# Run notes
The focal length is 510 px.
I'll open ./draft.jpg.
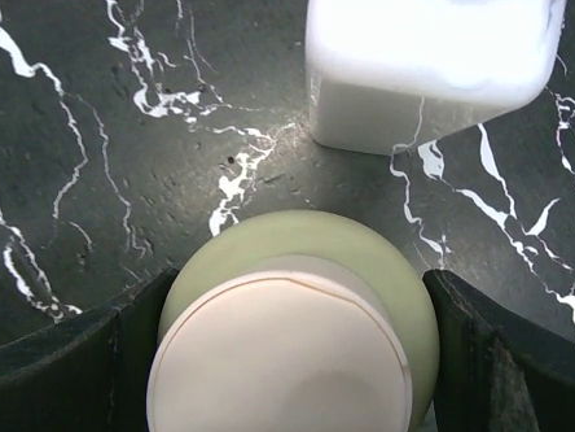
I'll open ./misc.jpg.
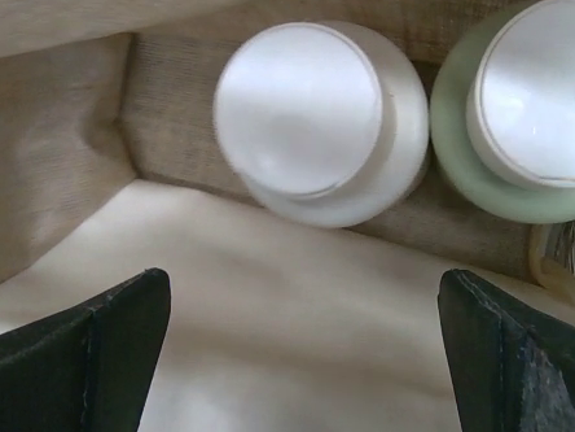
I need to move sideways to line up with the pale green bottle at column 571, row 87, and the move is 7 cm to the right.
